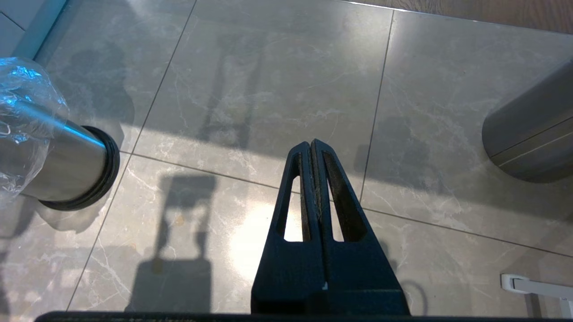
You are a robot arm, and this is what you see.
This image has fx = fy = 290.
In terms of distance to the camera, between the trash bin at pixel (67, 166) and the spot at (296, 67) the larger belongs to the spot at (296, 67).
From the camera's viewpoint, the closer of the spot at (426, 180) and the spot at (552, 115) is the spot at (552, 115).
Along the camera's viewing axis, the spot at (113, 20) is 85 centimetres out.
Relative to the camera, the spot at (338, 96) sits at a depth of 74 centimetres.
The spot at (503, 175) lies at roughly 66 centimetres from the camera.
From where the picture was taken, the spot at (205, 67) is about 79 centimetres away.
